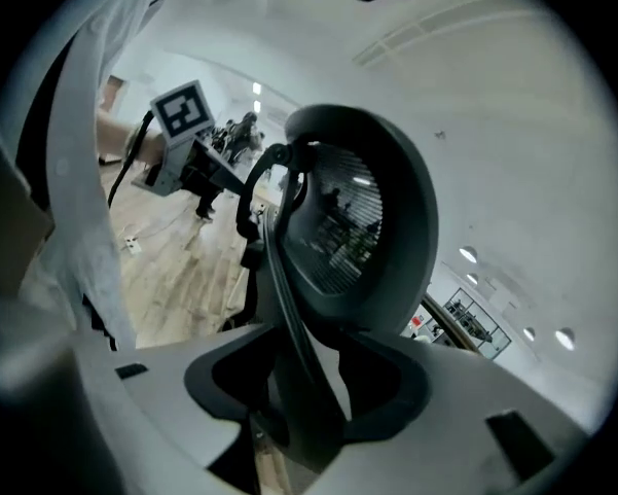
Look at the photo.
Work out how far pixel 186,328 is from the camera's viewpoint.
About 79 cm from the camera.
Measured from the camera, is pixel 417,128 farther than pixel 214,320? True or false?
true
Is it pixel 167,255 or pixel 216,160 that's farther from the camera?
Pixel 167,255 is deeper.
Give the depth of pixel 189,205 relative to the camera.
Estimated at 198 cm.
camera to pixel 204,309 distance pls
It's 99 cm away.
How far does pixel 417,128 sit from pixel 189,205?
My estimate is 406 cm.
